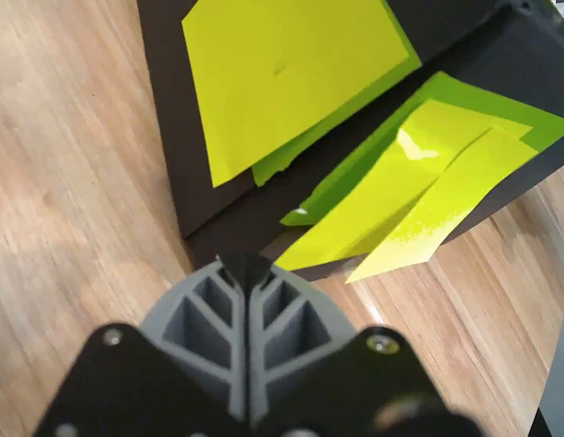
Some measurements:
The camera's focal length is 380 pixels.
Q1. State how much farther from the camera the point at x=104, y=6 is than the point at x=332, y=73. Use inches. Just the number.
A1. 3.9

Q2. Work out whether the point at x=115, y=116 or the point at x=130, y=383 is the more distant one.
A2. point at x=115, y=116

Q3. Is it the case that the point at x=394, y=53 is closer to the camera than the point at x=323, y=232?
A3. Yes

